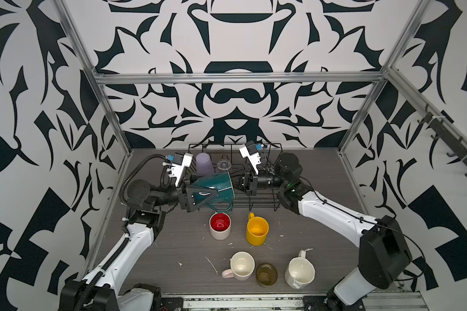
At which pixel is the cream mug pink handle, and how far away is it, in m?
(242, 267), 0.834 m
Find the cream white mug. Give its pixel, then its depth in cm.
(300, 272), 82.4 cm
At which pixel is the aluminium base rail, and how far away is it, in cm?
(409, 309), 77.1 cm
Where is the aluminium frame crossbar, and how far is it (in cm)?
(227, 78), 95.4 cm
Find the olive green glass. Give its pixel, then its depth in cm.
(266, 274), 82.2 cm
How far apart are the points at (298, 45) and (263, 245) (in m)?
0.79
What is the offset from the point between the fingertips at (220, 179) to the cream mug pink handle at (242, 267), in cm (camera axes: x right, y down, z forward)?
7.7, 32.8, 16.5
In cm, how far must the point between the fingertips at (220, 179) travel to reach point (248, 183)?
8.3
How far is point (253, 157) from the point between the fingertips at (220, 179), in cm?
11.6
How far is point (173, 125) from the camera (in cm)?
116.9
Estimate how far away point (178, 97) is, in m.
1.05
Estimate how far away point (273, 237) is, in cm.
90.3
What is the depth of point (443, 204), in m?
0.70
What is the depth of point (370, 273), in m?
0.48
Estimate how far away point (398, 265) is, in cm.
46.5
